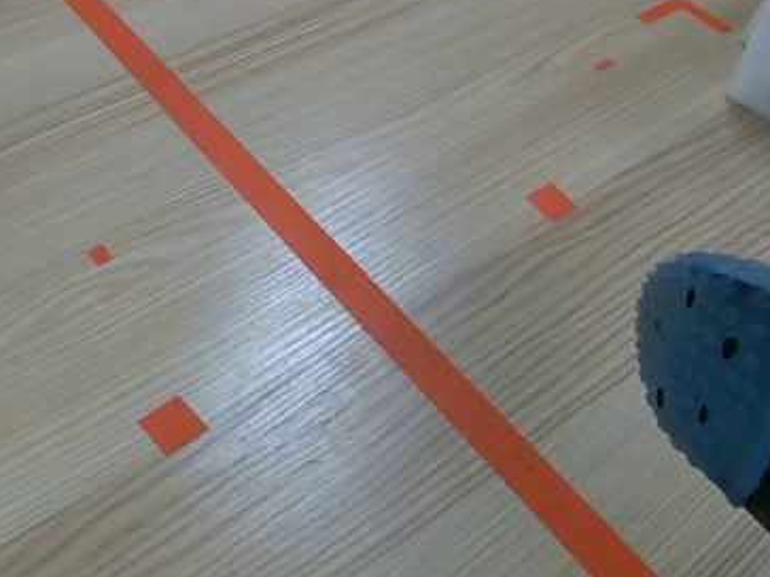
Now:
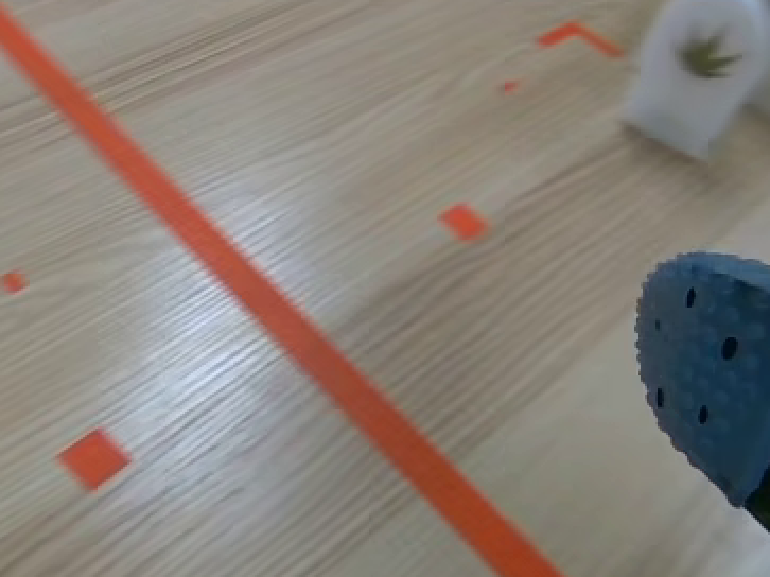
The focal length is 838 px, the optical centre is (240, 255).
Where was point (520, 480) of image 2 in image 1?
[604, 464]
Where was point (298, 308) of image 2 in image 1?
[378, 285]
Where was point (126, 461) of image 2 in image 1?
[204, 429]
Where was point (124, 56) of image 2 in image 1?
[212, 37]
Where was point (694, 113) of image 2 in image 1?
out of view
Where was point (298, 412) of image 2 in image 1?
[375, 388]
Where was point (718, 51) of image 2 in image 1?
out of view
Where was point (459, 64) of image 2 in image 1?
[553, 42]
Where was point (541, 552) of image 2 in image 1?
[624, 537]
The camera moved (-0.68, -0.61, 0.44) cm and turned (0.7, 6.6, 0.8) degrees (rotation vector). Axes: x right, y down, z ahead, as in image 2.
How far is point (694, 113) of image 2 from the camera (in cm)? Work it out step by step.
Match in image 1: out of view, so can't triangulate
Depth by eye ≈ 45.7 cm
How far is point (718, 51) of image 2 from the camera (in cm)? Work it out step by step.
Match in image 1: out of view, so can't triangulate
Depth by eye ≈ 43.2 cm
